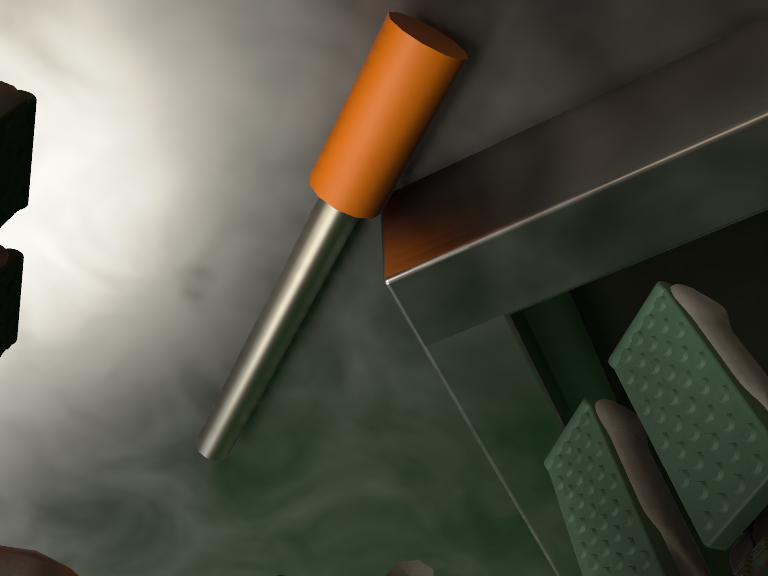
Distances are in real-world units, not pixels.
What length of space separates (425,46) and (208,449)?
0.639 ft

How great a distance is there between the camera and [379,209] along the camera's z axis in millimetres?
241

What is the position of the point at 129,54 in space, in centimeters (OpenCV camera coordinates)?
(-8.4, -7.7, 23.3)

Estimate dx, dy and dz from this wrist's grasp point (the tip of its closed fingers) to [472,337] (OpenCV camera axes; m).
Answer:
(0.038, 0.012, 0.087)

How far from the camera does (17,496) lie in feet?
1.123

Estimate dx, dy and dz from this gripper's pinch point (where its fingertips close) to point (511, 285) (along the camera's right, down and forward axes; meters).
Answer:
(0.048, -0.005, 0.077)

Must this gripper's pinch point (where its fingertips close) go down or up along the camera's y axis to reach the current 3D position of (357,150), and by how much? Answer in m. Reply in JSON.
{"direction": "up", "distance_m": 0.047}

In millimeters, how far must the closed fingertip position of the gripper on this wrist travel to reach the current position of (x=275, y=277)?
148

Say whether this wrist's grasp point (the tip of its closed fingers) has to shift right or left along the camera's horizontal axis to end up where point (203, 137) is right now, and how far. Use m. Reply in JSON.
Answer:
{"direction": "left", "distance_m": 0.054}

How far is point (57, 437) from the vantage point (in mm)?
323

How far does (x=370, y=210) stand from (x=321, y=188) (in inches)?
0.70

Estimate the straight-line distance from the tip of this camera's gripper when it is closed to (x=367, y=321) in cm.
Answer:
15.7

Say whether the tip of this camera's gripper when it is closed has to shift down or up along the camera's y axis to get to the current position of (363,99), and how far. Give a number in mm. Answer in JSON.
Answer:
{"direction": "up", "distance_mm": 62}

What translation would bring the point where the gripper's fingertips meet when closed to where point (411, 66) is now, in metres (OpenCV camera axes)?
(0.018, -0.069, 0.072)

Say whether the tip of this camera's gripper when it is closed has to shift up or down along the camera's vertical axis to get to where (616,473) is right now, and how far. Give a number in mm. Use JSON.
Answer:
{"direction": "down", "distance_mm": 31}

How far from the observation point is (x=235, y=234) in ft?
0.883

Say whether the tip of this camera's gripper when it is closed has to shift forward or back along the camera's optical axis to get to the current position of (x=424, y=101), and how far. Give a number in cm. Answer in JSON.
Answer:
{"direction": "forward", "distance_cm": 7.9}

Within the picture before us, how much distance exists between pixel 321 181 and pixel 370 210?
0.062 ft

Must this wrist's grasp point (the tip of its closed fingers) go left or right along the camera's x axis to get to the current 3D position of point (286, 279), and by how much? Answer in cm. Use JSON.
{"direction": "left", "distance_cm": 2.6}

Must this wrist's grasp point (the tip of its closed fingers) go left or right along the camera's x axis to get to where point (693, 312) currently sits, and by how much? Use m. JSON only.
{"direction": "right", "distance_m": 0.064}
